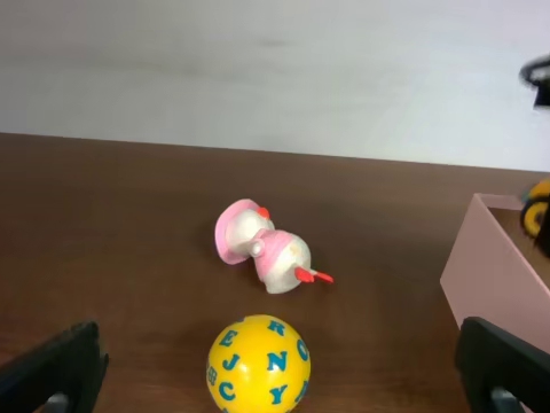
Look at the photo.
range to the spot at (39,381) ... 72 mm
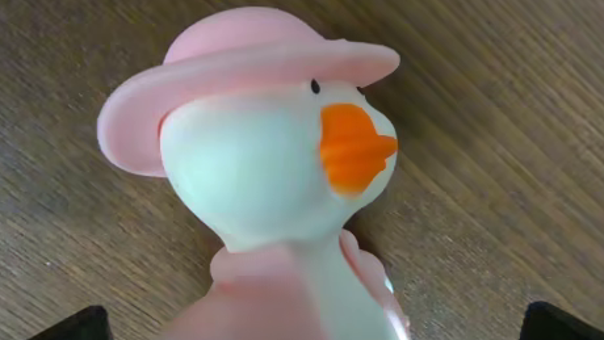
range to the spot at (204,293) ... 130 mm
